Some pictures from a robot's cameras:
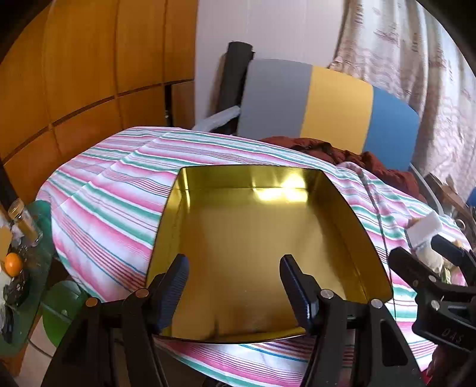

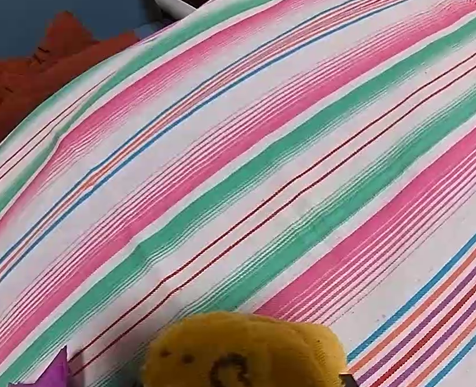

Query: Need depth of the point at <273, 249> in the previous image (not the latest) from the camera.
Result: 25.2 cm
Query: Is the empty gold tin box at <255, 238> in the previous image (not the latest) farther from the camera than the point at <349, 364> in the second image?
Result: yes
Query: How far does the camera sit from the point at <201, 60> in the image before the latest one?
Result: 108.8 cm
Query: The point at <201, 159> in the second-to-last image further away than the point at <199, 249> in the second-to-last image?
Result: yes
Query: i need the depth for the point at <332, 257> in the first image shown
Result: 23.9 cm
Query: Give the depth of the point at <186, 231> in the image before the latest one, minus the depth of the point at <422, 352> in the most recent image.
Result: 15.2 cm
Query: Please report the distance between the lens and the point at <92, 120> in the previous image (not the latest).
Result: 57.1 cm
